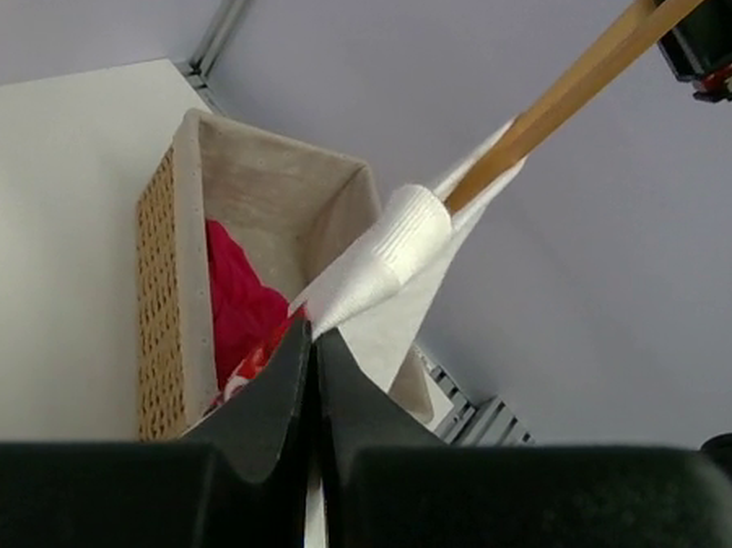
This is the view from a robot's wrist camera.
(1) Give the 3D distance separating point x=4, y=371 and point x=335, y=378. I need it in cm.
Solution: around 60.8 centimeters
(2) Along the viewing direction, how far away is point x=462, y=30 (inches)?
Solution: around 32.3 inches
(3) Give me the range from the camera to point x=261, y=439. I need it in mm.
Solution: around 79 millimeters
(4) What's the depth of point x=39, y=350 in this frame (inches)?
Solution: around 24.7 inches
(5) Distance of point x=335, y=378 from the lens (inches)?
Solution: around 4.1 inches
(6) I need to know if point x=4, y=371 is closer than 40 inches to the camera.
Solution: yes
